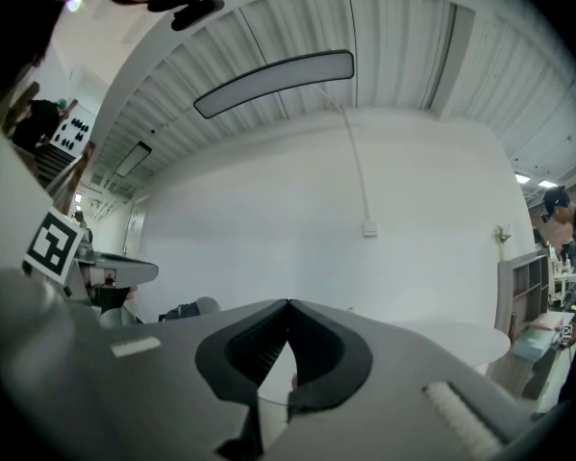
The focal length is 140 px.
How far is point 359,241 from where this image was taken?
83.7cm

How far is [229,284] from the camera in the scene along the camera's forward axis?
1.023 meters

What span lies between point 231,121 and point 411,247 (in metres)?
1.980

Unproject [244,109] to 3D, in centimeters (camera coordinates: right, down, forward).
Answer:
(-43.9, -121.9, 117.3)

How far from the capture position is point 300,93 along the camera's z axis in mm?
1019

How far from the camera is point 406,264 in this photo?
718 mm

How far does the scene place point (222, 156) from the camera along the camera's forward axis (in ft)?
4.633

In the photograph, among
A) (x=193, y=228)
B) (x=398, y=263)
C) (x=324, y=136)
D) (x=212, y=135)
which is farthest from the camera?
(x=212, y=135)

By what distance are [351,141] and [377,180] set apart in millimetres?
406

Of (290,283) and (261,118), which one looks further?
(261,118)

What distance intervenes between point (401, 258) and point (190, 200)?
1927 millimetres

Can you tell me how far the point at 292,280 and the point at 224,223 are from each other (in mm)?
731

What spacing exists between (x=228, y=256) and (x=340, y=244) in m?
0.832

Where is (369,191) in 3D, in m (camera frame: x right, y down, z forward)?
(0.554, -0.267, 0.886)

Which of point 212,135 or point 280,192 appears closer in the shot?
point 280,192

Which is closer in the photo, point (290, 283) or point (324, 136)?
point (290, 283)

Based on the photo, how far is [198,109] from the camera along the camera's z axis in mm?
814

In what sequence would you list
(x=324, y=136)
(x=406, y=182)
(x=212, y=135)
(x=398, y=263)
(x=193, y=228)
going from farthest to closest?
(x=212, y=135) > (x=193, y=228) > (x=324, y=136) > (x=406, y=182) > (x=398, y=263)

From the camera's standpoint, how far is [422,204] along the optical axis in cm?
75.5

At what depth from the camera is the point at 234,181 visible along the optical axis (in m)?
1.254

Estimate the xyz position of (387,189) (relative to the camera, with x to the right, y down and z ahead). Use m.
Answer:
(0.675, -0.281, 0.852)

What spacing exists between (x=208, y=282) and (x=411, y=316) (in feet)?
4.829

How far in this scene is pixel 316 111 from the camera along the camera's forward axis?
3.913ft
